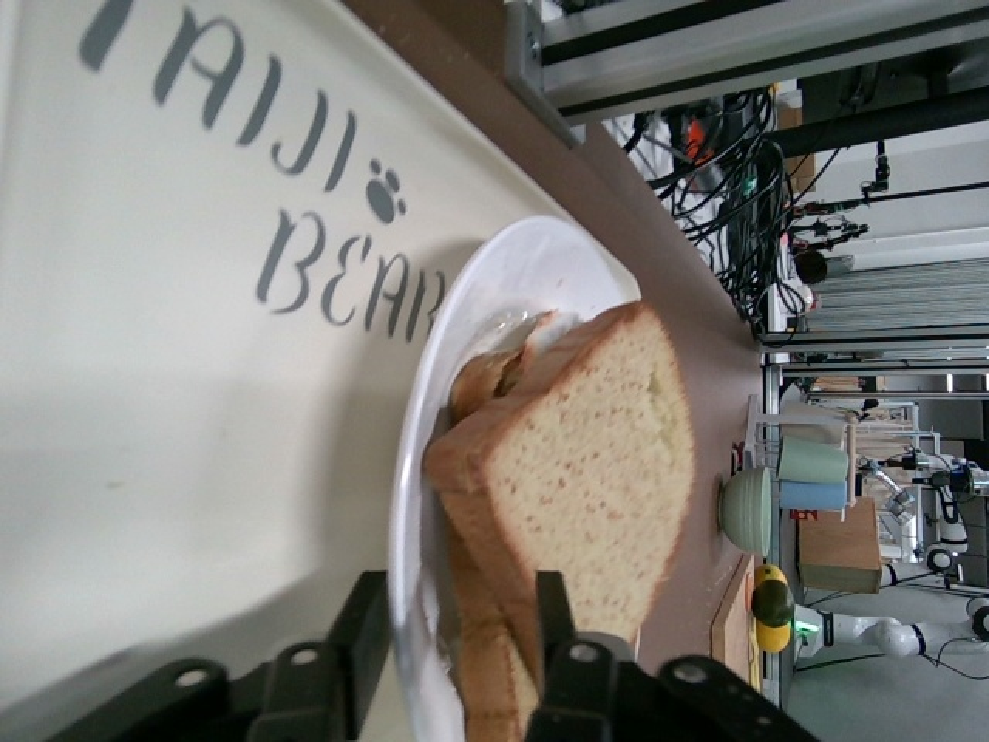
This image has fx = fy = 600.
the plate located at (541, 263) sideways distance from gripper (centimetres; use signs: + is right) ... 3
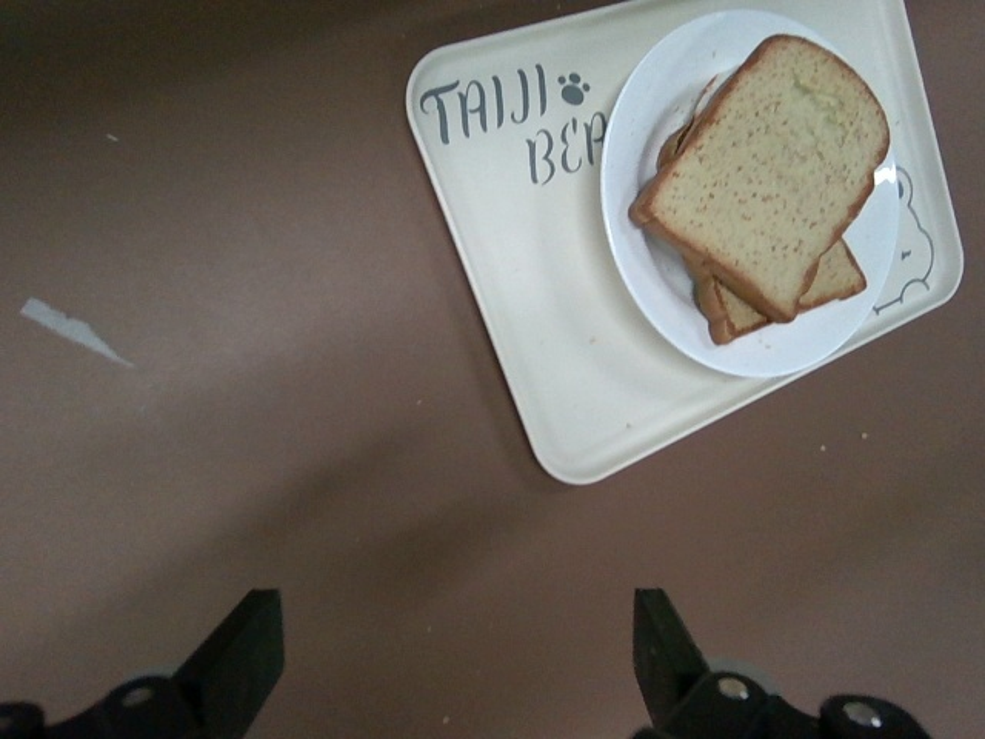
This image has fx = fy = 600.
the plate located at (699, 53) sideways distance from gripper (centimetres; positive means right) ... 13
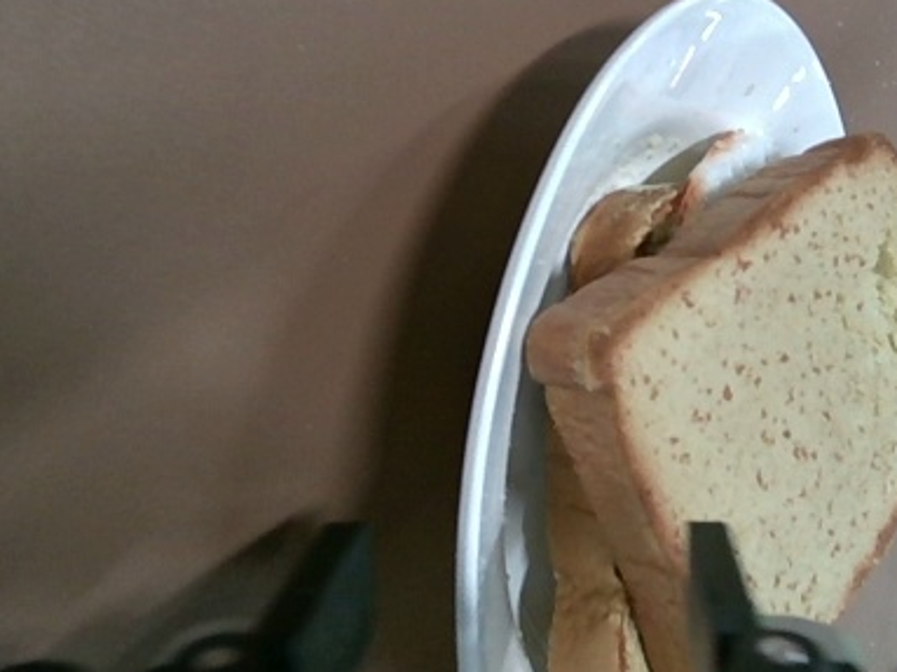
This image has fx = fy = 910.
the plate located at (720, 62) sideways distance from gripper (centimetres; use signs: + is right) ... 5
